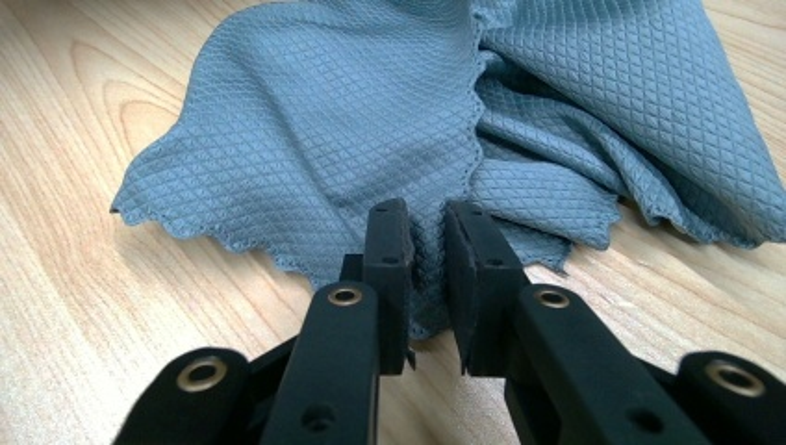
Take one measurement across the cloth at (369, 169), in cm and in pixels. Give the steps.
True size ≈ 14.8 cm
Edges: (128, 169), (773, 169)
Size in pixels = 773 − 128 = 645 px
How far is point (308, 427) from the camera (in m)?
0.045
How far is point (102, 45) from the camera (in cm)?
16.0
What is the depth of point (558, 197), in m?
0.103
